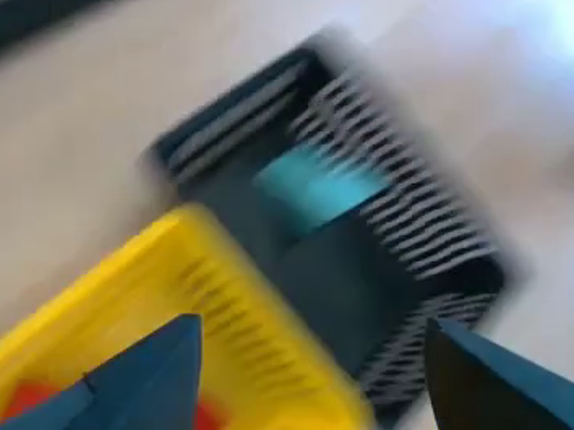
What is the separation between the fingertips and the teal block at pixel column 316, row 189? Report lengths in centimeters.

17.1 centimeters

